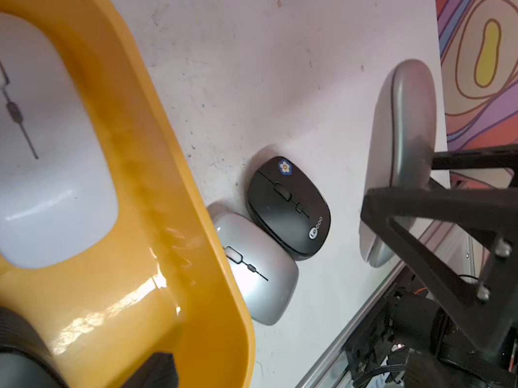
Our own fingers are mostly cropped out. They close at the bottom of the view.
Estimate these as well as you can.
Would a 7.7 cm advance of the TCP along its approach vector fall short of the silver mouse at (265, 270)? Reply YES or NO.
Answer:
YES
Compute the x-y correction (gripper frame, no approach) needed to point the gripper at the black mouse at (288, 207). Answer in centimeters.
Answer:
right 0.1 cm / down 4.4 cm
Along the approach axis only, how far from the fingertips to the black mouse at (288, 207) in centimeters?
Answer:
16.5 cm
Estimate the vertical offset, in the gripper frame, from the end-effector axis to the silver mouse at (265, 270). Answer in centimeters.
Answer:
down 7.8 cm
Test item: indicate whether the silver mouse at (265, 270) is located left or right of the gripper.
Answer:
left
